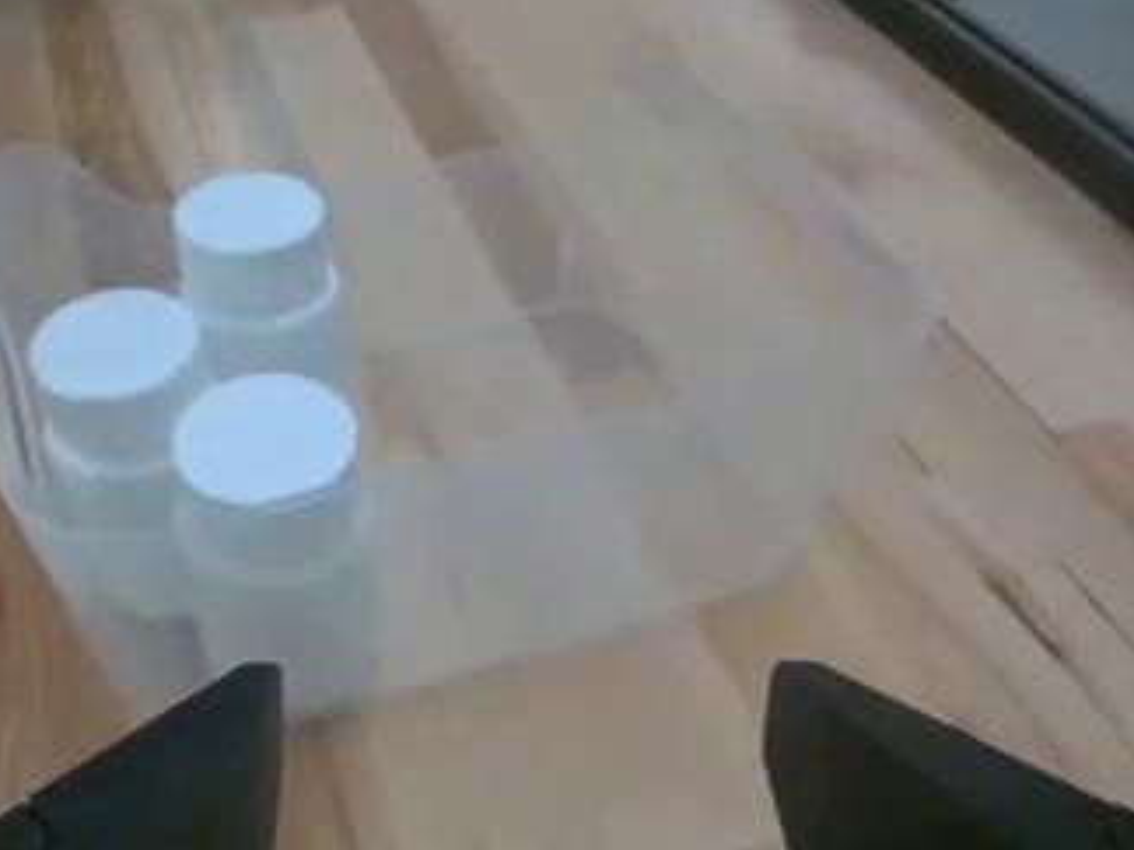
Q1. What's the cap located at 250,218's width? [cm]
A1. 3.3 centimetres

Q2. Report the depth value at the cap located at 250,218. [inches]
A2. 10.5 inches

